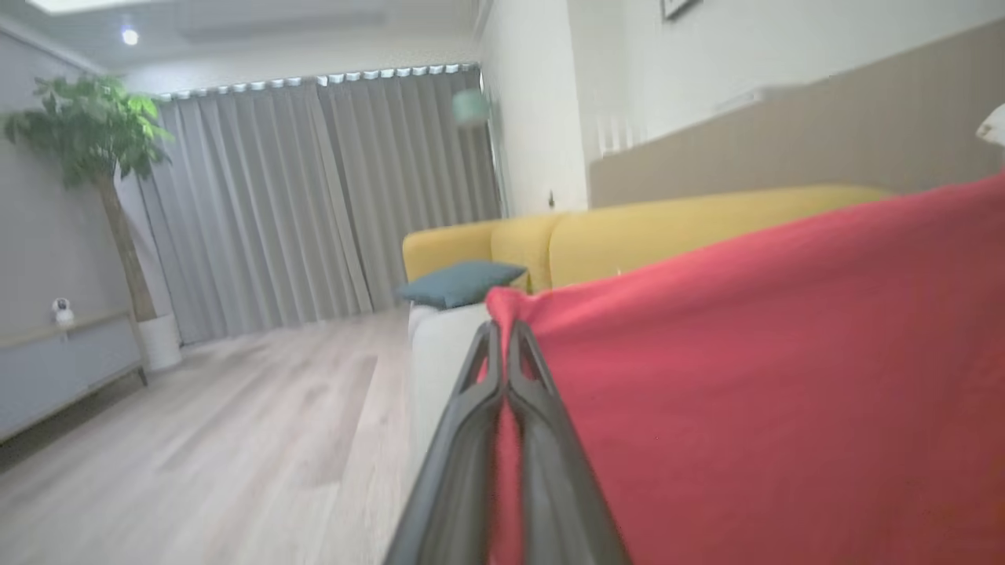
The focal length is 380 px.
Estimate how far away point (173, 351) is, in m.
2.679
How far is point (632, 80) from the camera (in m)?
1.809
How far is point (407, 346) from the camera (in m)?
2.401
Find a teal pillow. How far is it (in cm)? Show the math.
Position in the image: (459, 283)
Edges: (401, 297), (526, 270)
Span in the image = √((526 − 401)² + (297 − 270)²) = 128 px
True span ≈ 60.2 cm
Depth = focal length × true span / span in the image = 380 × 60.2 / 128 = 178.7 cm
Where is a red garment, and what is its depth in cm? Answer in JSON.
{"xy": [747, 392], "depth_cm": 11.2}
